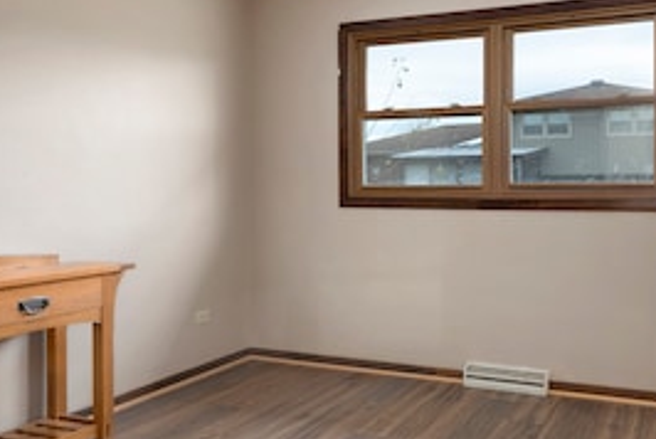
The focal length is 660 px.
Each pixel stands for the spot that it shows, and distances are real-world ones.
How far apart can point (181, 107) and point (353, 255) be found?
4.67 ft

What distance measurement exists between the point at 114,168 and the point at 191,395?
1354 mm

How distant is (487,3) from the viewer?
150 inches

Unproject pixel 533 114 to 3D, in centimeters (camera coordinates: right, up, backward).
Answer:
(125, 63, -376)

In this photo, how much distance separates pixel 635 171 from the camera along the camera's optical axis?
11.4ft

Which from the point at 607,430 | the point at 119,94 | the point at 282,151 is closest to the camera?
the point at 607,430

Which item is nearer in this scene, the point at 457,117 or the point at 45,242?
the point at 45,242

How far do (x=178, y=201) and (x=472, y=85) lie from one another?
193 cm

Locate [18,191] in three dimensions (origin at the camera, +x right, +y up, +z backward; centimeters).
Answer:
(-140, 15, -326)

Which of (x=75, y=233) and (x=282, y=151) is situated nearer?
(x=75, y=233)

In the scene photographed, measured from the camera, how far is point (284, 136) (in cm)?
460

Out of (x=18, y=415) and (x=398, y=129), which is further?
(x=398, y=129)

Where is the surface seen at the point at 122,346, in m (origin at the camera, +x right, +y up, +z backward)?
(-1.08, -0.67, -3.81)

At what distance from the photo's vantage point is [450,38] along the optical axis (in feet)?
13.2

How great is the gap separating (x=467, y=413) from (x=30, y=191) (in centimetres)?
243

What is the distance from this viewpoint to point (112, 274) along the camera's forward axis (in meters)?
3.24

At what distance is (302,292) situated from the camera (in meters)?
4.57

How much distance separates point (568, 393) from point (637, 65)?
6.25ft

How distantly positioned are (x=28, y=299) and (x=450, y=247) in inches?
89.5

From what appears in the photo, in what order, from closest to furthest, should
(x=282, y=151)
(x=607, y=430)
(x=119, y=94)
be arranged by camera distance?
(x=607, y=430) < (x=119, y=94) < (x=282, y=151)

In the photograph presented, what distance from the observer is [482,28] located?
152 inches

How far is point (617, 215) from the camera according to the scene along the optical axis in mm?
3479

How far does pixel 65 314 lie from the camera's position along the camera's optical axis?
9.98 ft
